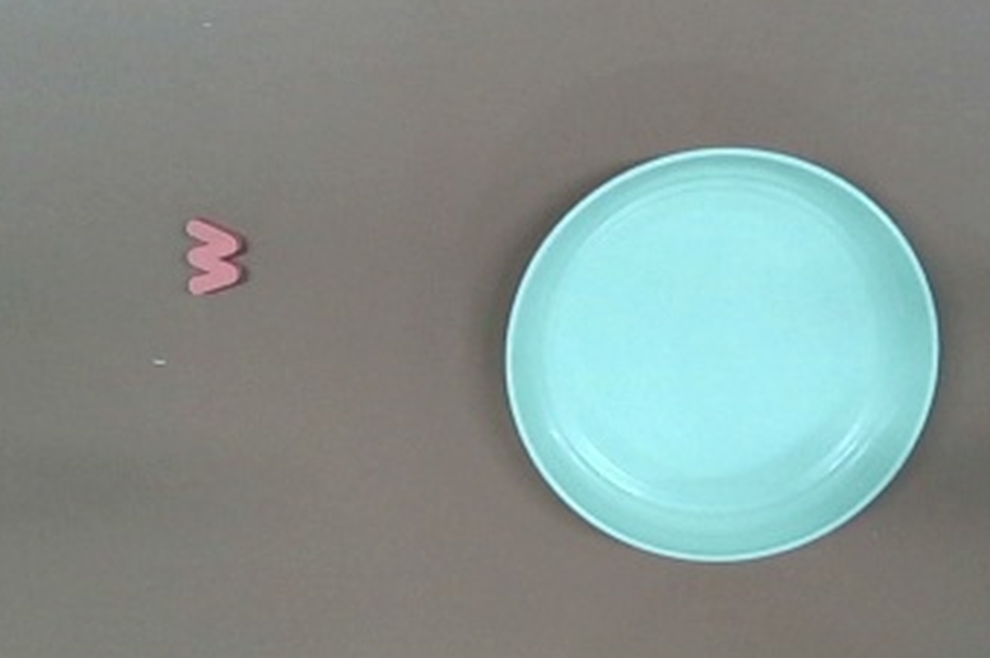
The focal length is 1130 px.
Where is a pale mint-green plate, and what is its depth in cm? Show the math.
Location: (723, 336)
Endpoints: (508, 355), (936, 355)
Span in the image = 936 − 508 = 428 px
Real span ≈ 19.6 cm
Depth = focal length × real span / span in the image = 1130 × 19.6 / 428 = 51.7 cm
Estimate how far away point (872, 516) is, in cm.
56.4
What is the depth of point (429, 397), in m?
0.555
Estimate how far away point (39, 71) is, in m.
0.515
